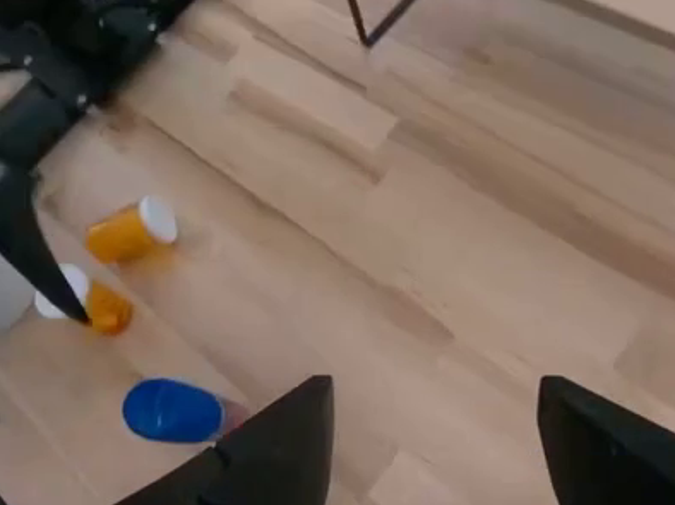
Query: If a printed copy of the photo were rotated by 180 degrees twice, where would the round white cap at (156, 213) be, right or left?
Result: Left.
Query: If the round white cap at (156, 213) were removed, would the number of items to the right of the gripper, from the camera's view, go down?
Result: No.
